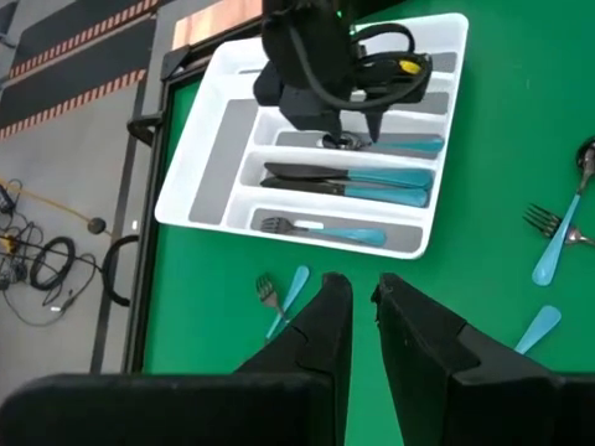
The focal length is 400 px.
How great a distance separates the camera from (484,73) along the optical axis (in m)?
0.47

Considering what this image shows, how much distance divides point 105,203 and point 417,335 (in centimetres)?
231.2

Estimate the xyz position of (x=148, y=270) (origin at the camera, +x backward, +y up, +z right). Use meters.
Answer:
(-0.609, -0.071, -0.219)

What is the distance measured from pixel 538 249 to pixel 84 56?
3.14 m

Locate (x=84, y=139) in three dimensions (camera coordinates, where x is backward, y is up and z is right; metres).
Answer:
(-2.450, 0.492, -1.244)

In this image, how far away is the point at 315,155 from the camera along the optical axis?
516 mm

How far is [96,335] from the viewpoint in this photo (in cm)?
187.5

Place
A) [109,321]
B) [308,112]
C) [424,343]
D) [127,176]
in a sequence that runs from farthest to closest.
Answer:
[127,176]
[109,321]
[308,112]
[424,343]

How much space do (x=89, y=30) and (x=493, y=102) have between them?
3.19m

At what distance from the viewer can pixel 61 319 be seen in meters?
2.02

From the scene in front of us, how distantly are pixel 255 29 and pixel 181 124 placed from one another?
0.664 feet

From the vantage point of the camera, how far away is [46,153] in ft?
8.50

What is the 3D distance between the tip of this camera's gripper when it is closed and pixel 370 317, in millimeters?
344

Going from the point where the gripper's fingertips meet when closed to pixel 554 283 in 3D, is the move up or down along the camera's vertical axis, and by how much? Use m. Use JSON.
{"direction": "down", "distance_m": 0.037}

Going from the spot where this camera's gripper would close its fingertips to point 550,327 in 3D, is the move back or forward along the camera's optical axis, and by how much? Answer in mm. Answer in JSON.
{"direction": "forward", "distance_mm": 239}

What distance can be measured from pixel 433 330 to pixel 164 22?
9.291 feet

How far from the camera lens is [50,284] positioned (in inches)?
84.01

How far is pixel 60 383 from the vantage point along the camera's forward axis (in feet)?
0.12

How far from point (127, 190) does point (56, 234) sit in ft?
1.74

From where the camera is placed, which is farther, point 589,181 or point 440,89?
point 440,89

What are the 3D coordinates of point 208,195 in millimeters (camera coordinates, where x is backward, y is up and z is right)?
(-600, 41, -128)

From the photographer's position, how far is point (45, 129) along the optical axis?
2.70 meters

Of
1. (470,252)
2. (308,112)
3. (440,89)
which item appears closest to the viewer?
(308,112)

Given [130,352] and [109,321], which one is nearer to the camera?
[130,352]

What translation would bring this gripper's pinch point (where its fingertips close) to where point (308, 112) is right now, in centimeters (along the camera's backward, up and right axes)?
(-24.4, 11.7, -0.8)

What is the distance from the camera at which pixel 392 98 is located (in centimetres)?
35.4

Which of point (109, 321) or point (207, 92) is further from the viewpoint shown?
point (109, 321)
